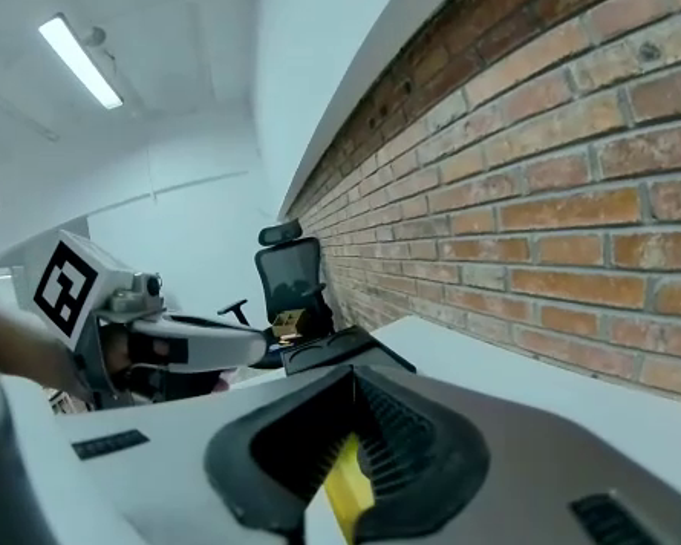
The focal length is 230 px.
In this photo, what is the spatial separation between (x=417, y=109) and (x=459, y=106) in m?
0.13

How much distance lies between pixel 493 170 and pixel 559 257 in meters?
0.19

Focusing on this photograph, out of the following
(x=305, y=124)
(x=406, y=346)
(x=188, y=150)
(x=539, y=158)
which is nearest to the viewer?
(x=539, y=158)

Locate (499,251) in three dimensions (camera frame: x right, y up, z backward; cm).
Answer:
(30.0, 3.5, -37.7)

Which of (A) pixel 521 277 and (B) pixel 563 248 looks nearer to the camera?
(B) pixel 563 248

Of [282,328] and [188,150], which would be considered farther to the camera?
[188,150]

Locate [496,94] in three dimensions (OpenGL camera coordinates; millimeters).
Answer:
(256, 293, -268)

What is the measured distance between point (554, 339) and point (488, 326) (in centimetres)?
15.1

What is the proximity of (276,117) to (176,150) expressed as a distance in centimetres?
202.3

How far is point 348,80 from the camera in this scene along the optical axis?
17.76 inches

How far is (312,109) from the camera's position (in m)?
0.66

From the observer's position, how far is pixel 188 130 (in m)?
2.33

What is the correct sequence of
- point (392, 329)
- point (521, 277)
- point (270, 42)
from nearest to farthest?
point (521, 277) → point (392, 329) → point (270, 42)

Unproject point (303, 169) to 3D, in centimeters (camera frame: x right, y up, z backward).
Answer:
(-19.5, 52.9, -111.6)

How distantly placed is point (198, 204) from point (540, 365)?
315.8cm

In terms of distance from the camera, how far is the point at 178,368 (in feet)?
0.49

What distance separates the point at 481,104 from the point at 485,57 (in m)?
0.09

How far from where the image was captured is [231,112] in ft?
8.05

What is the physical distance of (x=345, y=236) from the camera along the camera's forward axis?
44.07 inches

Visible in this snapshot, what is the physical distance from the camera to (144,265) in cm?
235.4

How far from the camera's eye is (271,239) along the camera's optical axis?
5.314 feet

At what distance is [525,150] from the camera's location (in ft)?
0.88

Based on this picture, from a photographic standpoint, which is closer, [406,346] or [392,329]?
[406,346]
